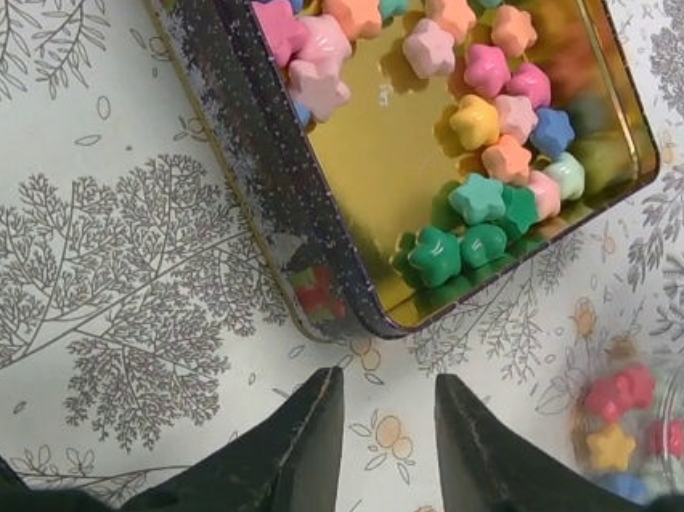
the point at (490,142) z distance from camera:
278 mm
the point at (443,402) z distance from camera:
121 mm
the point at (395,300) z distance from camera:
251 mm
the point at (140,442) z distance from camera:
197 mm
the point at (191,329) z distance from camera:
211 mm
the point at (418,334) z distance from camera:
258 mm
the point at (63,342) depth from viewpoint:
192 mm
est. distance the point at (418,334) to the point at (63,342):
132 mm
